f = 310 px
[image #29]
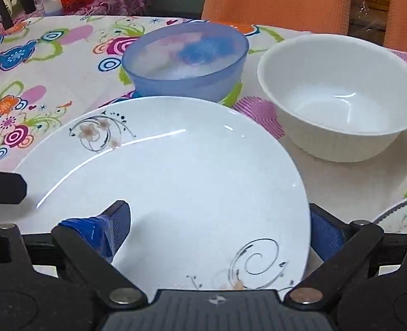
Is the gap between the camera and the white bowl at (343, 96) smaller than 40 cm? Yes.
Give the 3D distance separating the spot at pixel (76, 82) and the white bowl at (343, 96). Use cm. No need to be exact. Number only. 26
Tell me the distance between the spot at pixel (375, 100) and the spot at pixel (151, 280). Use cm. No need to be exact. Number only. 20
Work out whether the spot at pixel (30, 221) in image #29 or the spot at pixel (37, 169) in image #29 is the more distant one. spot at pixel (37, 169) in image #29
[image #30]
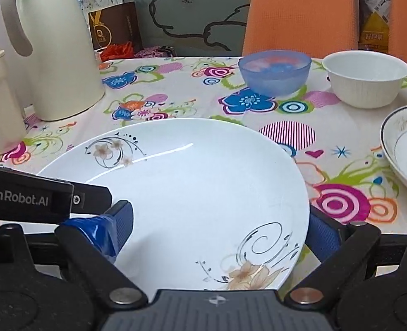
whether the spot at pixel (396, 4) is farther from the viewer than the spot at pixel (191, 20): No.
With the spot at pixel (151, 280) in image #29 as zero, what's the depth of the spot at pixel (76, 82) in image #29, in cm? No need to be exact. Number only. 14
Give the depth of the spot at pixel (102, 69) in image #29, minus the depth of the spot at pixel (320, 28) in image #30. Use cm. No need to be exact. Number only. -49
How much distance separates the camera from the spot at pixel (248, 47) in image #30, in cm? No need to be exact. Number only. 94
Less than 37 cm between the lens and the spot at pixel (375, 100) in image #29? Yes.
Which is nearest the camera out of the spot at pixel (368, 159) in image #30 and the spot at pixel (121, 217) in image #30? spot at pixel (121, 217) in image #30
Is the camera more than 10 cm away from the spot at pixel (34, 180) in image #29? Yes.
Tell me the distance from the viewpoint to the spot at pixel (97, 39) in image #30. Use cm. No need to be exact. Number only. 162
